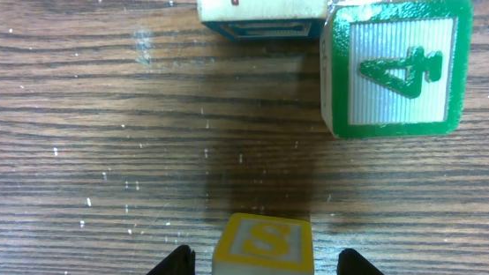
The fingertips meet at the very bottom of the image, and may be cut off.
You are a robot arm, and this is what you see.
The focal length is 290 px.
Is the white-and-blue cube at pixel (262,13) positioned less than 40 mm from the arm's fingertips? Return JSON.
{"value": false}
